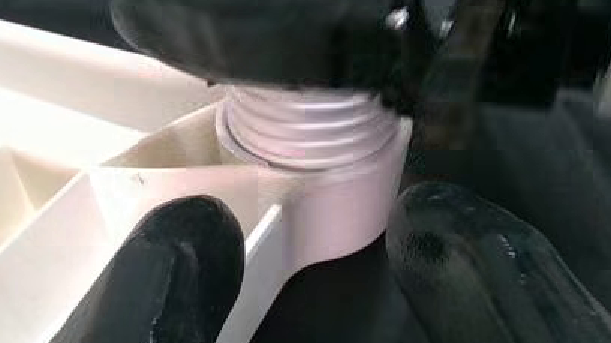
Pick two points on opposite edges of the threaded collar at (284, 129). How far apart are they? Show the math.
Physical size ≈ 4.4 cm
Edges: (217, 125), (394, 136)
Size in the image = √((394 - 217)² + (136 - 125)²) = 177 px
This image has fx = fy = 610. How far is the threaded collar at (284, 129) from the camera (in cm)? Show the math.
Distance = focal length × physical size / size in the image = 610 × 4.4 / 177 = 15.2 cm
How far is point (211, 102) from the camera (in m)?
0.169
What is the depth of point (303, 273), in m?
0.169
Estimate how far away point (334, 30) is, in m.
0.098
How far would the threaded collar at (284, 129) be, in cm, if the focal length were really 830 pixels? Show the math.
Distance = focal length × physical size / size in the image = 830 × 4.4 / 177 = 20.6 cm
